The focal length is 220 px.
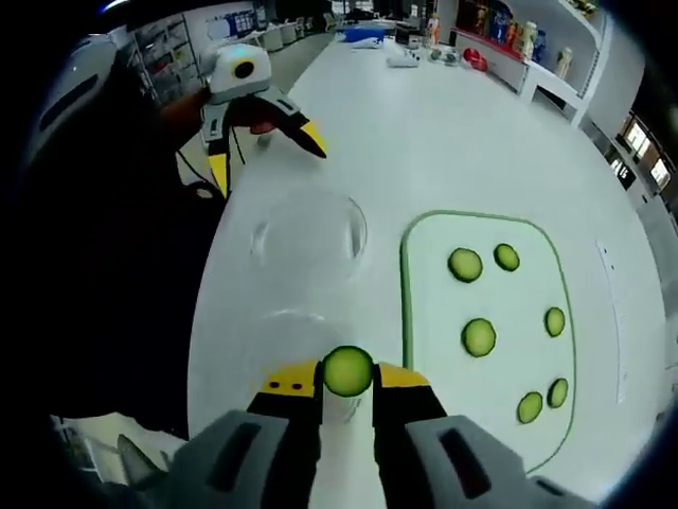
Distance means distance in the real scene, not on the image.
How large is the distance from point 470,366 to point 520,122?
558 millimetres

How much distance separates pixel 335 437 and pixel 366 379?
8.4cm

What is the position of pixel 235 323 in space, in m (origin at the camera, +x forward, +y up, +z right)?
(0.174, -0.061, -0.104)

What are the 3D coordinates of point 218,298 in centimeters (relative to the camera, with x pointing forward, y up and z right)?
(18.5, -4.1, -12.7)

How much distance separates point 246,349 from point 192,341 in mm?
64

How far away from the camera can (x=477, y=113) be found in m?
0.342

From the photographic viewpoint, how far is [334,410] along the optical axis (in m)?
0.141

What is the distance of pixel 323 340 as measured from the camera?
168 mm

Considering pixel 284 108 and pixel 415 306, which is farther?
pixel 284 108

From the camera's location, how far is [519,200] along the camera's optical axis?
23.1 cm

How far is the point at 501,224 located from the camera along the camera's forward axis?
208 mm

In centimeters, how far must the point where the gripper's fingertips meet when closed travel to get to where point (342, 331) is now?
4.8

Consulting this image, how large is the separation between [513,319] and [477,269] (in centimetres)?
6.1

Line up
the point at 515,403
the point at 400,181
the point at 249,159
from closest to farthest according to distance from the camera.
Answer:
the point at 515,403 < the point at 400,181 < the point at 249,159

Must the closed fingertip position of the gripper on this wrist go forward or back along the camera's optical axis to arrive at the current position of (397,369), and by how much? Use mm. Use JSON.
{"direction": "back", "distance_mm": 29}

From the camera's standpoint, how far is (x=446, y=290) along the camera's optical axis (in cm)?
17.7

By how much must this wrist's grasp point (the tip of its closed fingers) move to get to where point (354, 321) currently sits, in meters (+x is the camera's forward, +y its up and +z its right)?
(0.047, 0.002, -0.009)

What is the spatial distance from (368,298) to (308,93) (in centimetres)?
43.7

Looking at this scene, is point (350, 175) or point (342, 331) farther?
point (350, 175)

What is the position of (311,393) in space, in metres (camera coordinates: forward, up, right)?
(0.075, -0.054, -0.016)

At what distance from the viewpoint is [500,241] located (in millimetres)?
198

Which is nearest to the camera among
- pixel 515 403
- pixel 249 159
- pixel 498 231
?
pixel 515 403

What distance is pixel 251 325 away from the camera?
174mm

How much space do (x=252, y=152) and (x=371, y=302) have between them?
0.893 ft

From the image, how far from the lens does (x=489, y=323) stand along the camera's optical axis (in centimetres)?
15.8

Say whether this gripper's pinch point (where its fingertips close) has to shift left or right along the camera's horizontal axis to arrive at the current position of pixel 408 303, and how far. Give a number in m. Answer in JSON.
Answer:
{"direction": "right", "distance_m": 0.035}

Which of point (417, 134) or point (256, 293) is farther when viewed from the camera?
point (417, 134)
